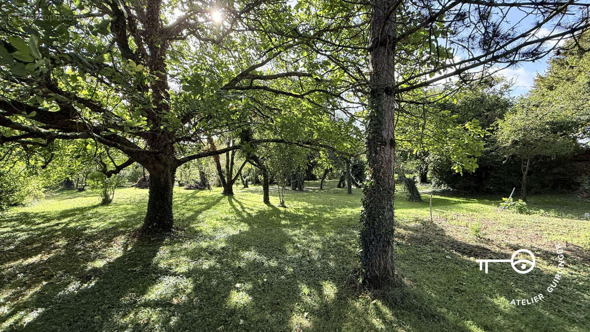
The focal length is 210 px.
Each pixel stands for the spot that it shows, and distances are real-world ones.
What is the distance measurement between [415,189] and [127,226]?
17.5m

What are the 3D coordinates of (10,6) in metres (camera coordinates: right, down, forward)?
(-2.36, -1.32, 1.75)

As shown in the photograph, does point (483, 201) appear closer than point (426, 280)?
No

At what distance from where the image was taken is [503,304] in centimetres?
366

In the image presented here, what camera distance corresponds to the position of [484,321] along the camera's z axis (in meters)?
3.25

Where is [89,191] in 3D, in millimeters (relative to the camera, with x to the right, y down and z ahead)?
(-24302, 3020, 25000)

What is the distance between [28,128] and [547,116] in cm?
2076

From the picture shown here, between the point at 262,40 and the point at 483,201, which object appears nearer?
the point at 262,40

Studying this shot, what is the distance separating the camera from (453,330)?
307 cm

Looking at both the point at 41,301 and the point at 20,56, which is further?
the point at 41,301

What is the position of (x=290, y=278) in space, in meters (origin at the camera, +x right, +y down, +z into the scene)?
(-0.10, 2.38, 4.47)

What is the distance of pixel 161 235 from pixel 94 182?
9.15m

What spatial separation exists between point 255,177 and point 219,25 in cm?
1708

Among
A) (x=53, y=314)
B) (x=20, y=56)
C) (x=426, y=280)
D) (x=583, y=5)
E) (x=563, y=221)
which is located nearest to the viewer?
(x=20, y=56)

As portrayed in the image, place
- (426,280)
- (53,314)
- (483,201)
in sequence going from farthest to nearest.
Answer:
(483,201) > (426,280) > (53,314)

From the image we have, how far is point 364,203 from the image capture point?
12.5 feet

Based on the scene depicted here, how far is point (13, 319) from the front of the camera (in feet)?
10.1

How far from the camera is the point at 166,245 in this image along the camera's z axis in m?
5.93

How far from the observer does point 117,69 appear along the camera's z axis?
2936 mm

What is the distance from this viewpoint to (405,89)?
3561 mm

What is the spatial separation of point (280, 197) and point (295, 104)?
8177 mm

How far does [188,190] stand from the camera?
76.9ft

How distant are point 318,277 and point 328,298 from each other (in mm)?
713
